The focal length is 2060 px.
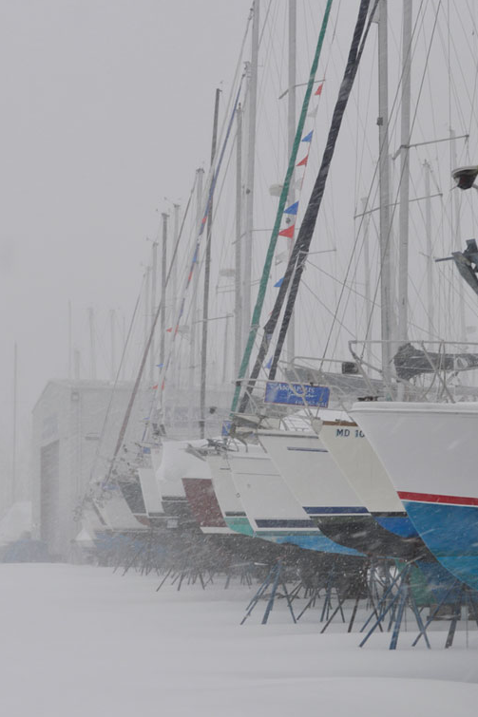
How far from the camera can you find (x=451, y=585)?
18.6 m

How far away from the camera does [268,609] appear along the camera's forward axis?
21672 mm

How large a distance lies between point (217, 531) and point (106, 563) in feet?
98.1

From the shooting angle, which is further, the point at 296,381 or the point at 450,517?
the point at 296,381

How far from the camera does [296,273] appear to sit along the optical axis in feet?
71.2

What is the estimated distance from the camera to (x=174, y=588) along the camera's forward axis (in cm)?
3381

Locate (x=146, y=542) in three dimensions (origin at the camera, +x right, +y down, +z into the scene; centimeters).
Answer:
(-196, 393, 4390)

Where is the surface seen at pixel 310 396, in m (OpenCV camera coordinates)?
(0.65, 0.35, 18.75)

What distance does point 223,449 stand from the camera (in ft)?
83.0

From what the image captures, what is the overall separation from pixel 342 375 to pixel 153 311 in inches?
1999

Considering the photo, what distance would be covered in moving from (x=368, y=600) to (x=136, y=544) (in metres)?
22.2

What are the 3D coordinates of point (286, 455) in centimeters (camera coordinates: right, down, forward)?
(48, 98, 2082)

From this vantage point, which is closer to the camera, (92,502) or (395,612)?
(395,612)

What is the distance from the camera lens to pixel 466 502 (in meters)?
14.1

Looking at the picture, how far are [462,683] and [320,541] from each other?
32.8 ft

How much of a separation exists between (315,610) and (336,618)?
2402 mm

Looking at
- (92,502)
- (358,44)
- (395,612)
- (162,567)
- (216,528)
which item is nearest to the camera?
(395,612)

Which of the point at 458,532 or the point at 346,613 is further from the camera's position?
the point at 346,613

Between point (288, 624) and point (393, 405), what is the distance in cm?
781

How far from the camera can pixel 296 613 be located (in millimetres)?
24312

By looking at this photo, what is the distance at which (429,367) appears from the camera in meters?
18.6

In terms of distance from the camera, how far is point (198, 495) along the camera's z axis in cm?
3056

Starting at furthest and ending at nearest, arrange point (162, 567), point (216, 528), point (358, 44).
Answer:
point (162, 567) → point (216, 528) → point (358, 44)
